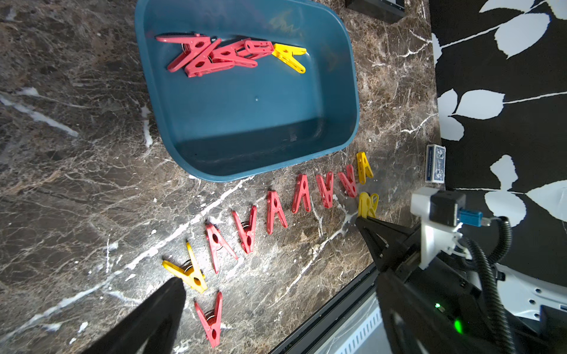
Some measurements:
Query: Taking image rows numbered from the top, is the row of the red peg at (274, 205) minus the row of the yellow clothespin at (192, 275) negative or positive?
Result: Negative
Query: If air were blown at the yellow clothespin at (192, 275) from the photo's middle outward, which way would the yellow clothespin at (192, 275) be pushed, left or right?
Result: Left
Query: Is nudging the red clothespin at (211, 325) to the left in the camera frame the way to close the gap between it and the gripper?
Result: No
